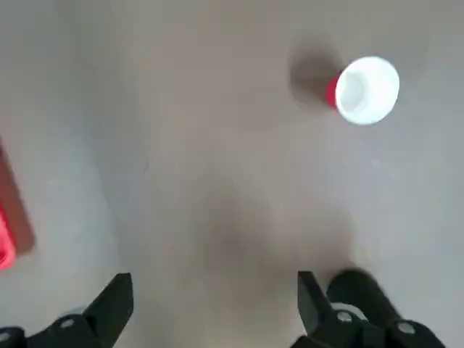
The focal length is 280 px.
Query: Where is the red cup at (x=362, y=90) left-right relative to the gripper fingers, and how far? Use millimeters.
Result: 196 to the right
Query: Determine the axial distance between the fingertips and the red cup at (x=362, y=90). Use millimeters. Number only.
Result: 270
